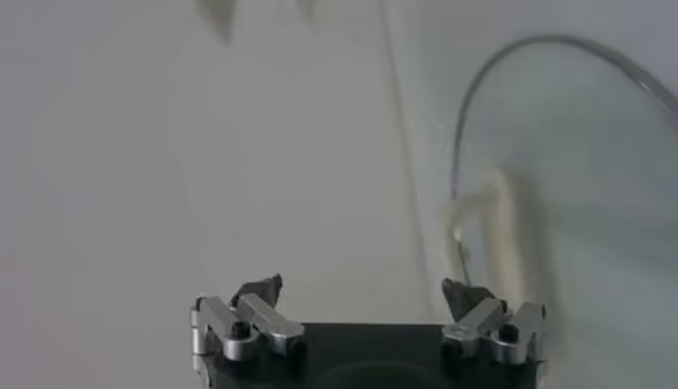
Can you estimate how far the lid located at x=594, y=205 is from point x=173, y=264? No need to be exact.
Roughly 53 cm.
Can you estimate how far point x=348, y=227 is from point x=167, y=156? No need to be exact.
Roughly 27 cm.
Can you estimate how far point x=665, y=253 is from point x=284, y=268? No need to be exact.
Roughly 47 cm.
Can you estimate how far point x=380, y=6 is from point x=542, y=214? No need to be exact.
Roughly 39 cm.
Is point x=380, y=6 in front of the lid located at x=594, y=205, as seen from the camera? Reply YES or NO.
NO
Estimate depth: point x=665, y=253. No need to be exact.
18 cm from the camera.
